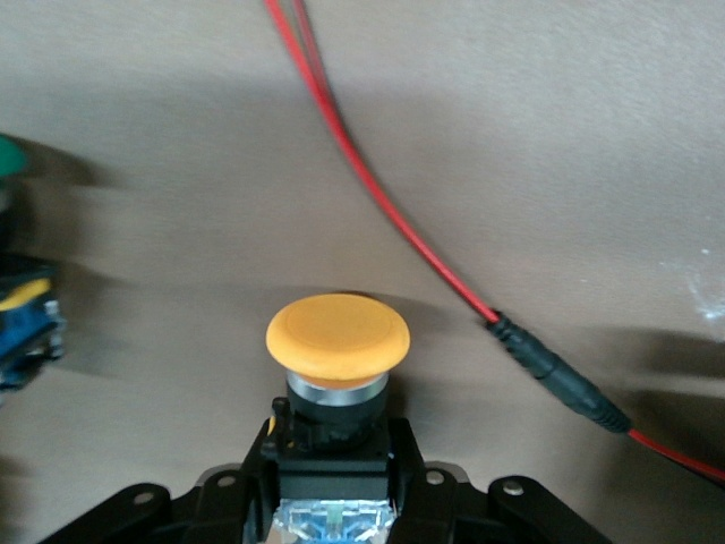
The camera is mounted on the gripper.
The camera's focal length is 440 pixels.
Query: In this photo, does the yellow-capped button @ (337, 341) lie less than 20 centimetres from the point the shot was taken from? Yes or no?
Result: Yes
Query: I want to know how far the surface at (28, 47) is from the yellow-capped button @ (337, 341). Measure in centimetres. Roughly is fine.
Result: 12 centimetres
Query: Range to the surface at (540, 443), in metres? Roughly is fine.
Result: 0.16 metres
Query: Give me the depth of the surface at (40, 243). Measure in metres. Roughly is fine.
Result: 0.14 metres
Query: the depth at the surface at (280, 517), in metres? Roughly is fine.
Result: 0.13 metres
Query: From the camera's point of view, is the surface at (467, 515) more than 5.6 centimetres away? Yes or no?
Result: Yes
